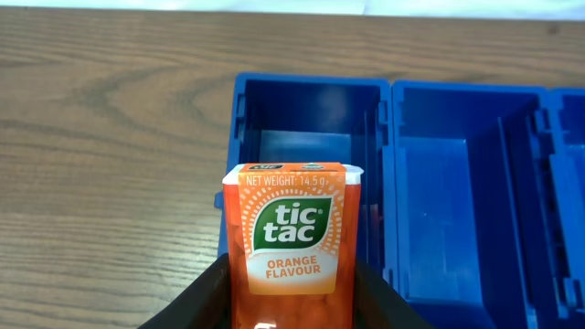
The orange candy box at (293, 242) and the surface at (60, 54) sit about 0.336 m from each other.
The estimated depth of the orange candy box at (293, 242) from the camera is 0.077 m.
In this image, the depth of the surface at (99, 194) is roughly 0.254 m.
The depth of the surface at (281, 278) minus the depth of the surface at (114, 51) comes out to -0.213 m.
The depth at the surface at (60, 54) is 0.290 m.
